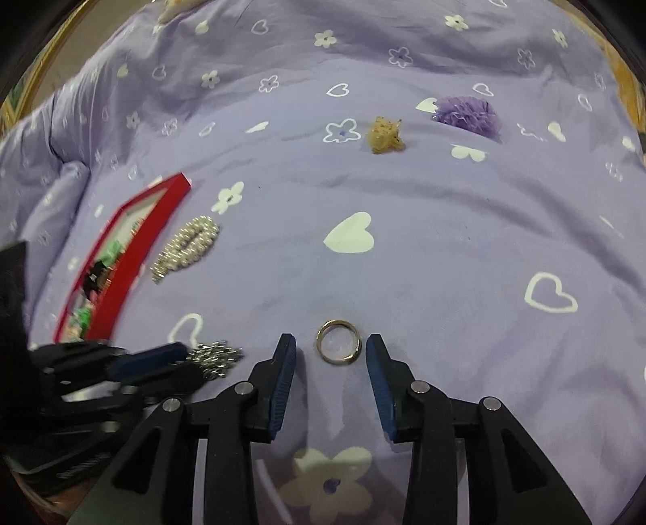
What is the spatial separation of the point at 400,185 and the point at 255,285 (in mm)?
134

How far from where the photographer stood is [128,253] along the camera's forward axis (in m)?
0.209

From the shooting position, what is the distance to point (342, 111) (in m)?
0.277

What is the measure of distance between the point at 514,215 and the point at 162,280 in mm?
306

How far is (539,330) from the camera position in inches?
3.71

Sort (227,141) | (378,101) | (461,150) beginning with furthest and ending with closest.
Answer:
1. (227,141)
2. (378,101)
3. (461,150)

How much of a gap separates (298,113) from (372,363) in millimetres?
343

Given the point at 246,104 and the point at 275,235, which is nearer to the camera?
the point at 275,235

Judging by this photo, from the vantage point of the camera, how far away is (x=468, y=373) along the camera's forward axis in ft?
0.322

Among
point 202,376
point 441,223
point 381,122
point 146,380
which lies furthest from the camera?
point 381,122

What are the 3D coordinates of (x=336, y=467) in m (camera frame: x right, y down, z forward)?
(0.004, 0.085, 0.087)

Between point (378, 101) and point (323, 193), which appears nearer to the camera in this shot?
point (323, 193)

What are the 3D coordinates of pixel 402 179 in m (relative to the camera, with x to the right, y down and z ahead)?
(0.060, -0.078, 0.183)

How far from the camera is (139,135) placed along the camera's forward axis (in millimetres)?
396

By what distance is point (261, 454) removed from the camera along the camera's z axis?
9.6 cm

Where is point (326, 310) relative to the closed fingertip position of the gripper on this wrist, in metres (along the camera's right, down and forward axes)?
(-0.002, -0.017, 0.014)

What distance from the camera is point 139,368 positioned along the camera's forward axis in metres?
0.105

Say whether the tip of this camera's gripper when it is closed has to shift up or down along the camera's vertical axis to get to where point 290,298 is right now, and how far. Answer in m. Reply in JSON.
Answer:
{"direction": "up", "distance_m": 0.023}

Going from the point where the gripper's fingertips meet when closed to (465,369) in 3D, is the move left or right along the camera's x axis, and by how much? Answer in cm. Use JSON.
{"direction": "right", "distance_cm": 6.4}

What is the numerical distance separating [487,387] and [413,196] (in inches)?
5.48

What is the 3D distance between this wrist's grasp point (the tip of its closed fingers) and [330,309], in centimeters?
2.2

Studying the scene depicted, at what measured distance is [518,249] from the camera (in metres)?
0.129

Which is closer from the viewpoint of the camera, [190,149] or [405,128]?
[405,128]

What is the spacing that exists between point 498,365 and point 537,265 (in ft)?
0.253

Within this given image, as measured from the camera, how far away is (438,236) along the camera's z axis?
14.9 centimetres

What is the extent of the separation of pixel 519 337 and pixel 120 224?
566mm

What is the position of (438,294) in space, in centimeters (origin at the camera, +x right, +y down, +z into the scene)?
(6.1, 1.0, 12.9)
